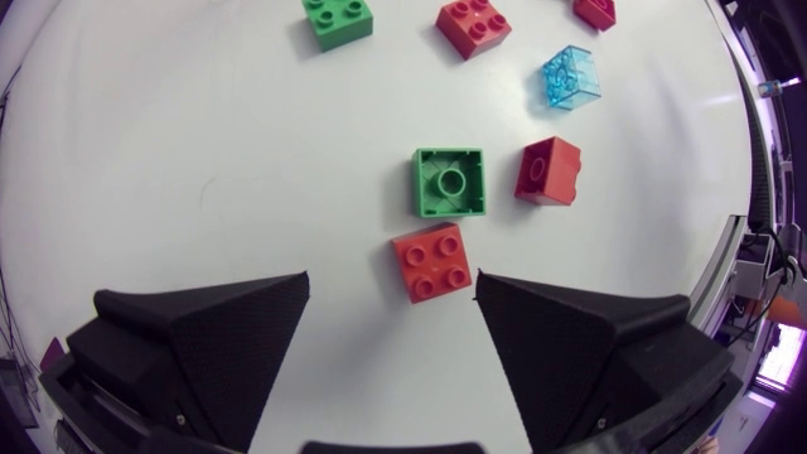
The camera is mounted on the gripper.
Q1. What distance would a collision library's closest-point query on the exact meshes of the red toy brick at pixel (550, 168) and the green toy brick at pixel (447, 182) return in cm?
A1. 2.5

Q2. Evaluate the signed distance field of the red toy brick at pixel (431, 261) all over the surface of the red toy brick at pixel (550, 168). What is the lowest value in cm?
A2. 4.1

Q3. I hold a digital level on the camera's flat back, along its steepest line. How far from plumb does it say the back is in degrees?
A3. 82

